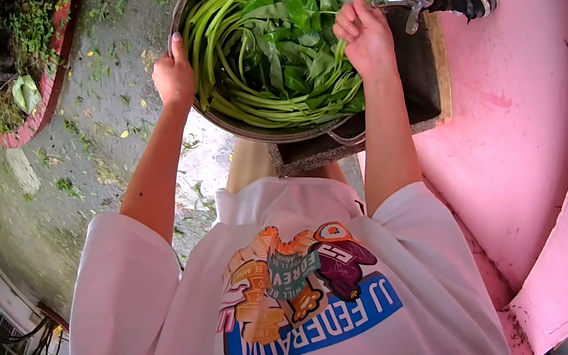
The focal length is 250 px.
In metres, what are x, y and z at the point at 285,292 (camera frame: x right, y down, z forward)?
(0.000, 0.116, 0.232)

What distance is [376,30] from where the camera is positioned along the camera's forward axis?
0.890 ft

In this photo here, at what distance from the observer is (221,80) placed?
0.434 metres

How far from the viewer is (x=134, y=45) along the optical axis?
104.8cm

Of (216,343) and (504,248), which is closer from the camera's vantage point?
(216,343)

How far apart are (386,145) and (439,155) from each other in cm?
45.7

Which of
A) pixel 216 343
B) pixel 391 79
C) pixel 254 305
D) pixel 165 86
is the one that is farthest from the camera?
pixel 165 86

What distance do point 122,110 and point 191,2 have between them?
4.133ft

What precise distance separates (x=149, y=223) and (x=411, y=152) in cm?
33.4

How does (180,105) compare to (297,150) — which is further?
(297,150)

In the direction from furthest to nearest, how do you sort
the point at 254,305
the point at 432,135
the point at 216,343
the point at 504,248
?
1. the point at 432,135
2. the point at 504,248
3. the point at 254,305
4. the point at 216,343

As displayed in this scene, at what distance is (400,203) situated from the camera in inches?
11.41

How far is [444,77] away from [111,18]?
1.602 m

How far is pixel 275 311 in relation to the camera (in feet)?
0.681

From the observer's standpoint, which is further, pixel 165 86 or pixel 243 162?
pixel 243 162

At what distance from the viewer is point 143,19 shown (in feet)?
3.129

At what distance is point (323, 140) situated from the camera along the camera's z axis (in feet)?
1.887

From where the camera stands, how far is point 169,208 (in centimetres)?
29.0

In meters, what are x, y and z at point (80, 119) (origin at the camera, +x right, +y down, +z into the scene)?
(-1.432, -0.400, 1.267)

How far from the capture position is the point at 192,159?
1399mm

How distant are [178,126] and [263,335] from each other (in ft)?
0.914

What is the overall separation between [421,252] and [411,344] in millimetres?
110

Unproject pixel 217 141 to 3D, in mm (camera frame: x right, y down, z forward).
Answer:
(-374, -200, 1348)
